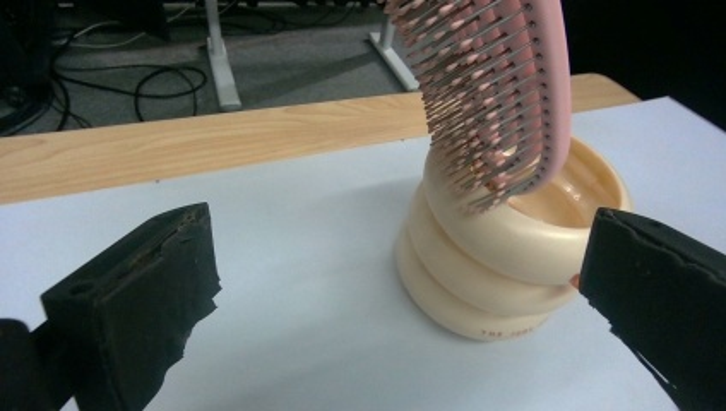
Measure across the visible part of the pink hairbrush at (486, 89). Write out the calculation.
Real size ≈ 5.1 cm
Opposite edges: (425, 109), (568, 64)
Apparent size = √((568 - 425)² + (109 - 64)²) = 150 px
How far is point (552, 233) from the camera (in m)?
0.152
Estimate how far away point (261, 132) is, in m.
0.344
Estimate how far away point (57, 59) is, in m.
1.355
